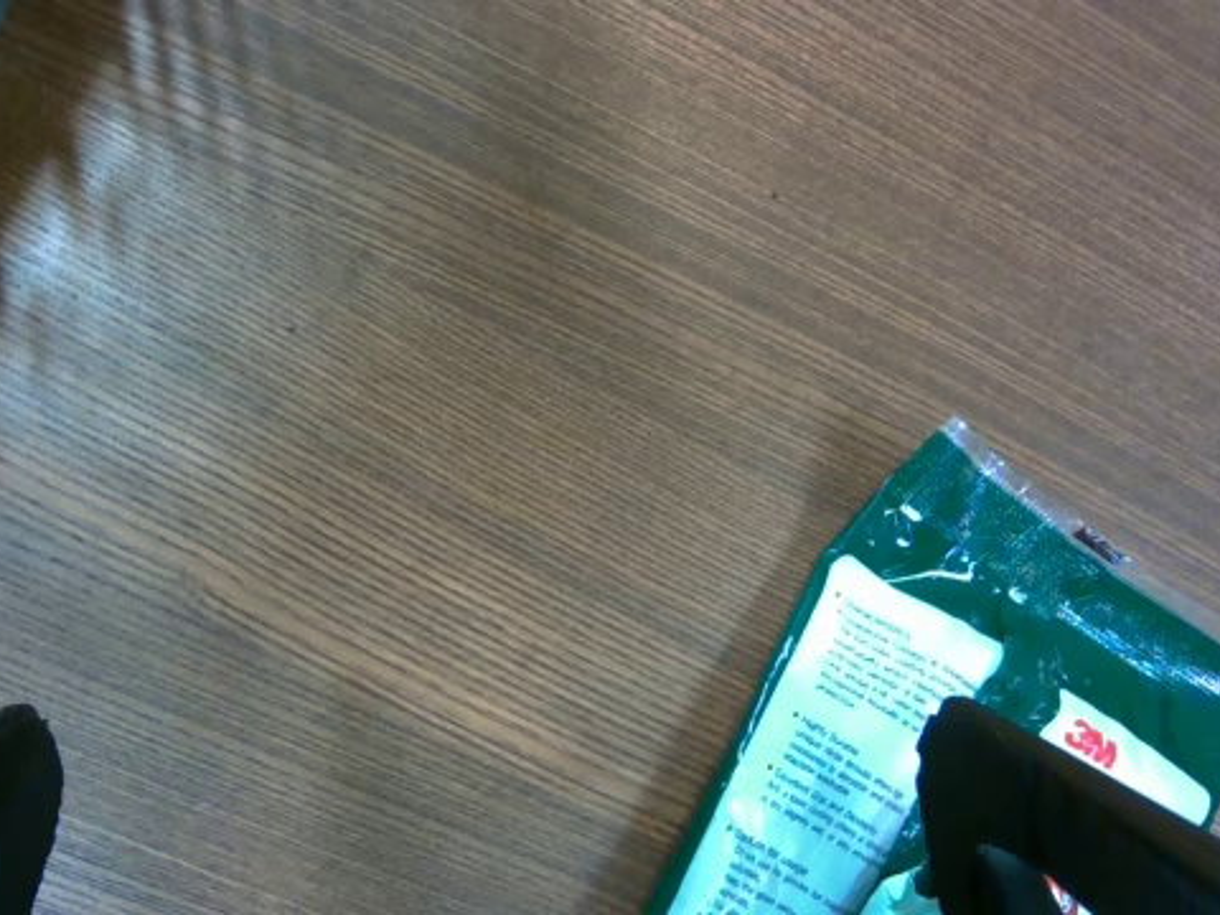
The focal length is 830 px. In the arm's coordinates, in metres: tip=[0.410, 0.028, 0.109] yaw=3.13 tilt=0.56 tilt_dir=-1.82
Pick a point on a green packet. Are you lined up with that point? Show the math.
Green packet: pixel (972, 598)
Where the gripper would land: (418, 627)
Gap right in the image ≈ 0.151 m
Gap up in the image ≈ 0.009 m
Image right, in the arm's axes = (cos(yaw), sin(yaw)) = (cos(3.13), sin(3.13)) = (-1.000, 0.012)
Image up, in the arm's axes = (-sin(yaw), cos(yaw)) = (-0.012, -1.000)
Move = gap right × image right + gap up × image up = 0.151 × (-1.000, 0.012) + 0.009 × (-0.012, -1.000) = (-0.151, -0.007) m
New position = tip + move = (0.410, 0.028) + (-0.151, -0.007) = (0.259, 0.021) m
Distance to move = √((-0.151)² + (-0.007)²) = 0.151 m
Lined up (within 0.02 m)? 0.151 ≥ 0.02, so no
